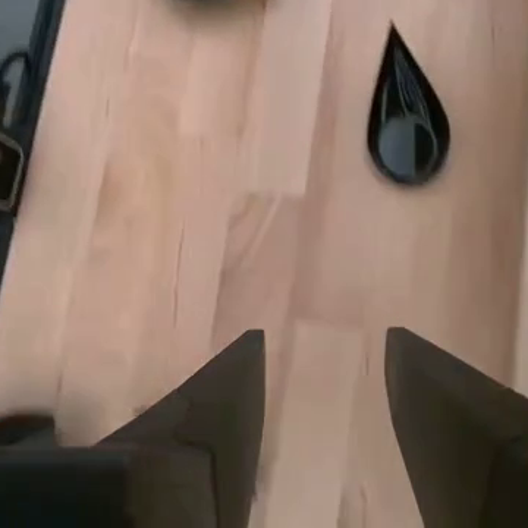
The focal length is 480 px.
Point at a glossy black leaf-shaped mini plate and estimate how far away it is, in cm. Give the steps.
Pixel: (409, 125)
Opposite edges: (372, 100), (445, 115)
Apparent span = √((445 − 372)² + (115 − 100)²) = 75 px
Actual span ≈ 4.6 cm
Depth = focal length × actual span / apparent span = 480 × 4.6 / 75 = 29.4 cm
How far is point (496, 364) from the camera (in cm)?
27.6
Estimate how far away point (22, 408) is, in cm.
30.0
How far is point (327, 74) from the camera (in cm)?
31.4
